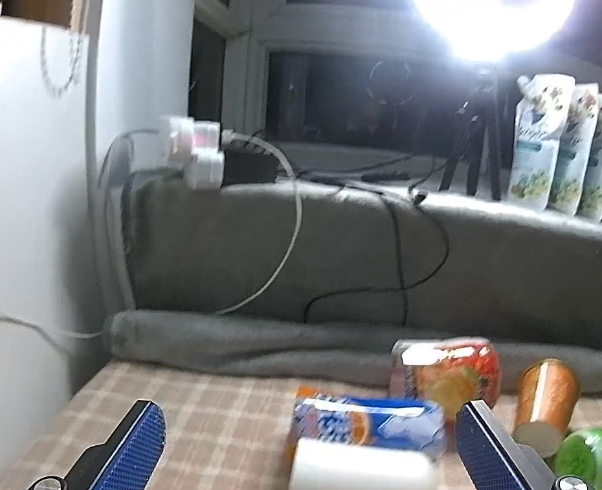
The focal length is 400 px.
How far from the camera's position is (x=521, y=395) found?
33.7 cm

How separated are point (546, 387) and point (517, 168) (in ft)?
1.287

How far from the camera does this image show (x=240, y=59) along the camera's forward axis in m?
1.066

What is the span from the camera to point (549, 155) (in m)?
0.525

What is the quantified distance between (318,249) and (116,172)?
0.290 m

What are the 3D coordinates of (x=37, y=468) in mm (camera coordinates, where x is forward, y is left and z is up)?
(254, 237, -187)

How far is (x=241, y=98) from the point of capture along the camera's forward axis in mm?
1105

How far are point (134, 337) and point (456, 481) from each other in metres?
0.368

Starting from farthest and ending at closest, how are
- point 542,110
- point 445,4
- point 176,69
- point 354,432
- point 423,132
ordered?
point 423,132
point 176,69
point 542,110
point 445,4
point 354,432

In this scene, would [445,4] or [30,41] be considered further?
[445,4]

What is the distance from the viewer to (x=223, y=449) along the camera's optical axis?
0.311 m

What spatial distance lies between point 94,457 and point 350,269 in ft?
1.233

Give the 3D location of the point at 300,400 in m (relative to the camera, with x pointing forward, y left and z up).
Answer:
(0.292, 0.001, -0.120)

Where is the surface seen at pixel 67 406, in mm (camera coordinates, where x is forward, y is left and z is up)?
(339, 246, -160)

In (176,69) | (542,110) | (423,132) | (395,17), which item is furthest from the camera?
(423,132)

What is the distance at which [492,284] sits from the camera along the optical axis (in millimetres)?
419

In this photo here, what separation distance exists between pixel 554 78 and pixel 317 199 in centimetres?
44.9

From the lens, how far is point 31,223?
1.152 ft

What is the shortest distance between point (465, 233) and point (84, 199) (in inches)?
17.85

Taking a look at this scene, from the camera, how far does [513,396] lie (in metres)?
0.391

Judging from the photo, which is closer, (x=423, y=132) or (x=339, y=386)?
(x=339, y=386)

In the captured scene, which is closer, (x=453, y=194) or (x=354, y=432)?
(x=354, y=432)

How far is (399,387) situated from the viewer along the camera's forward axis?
35.0 centimetres
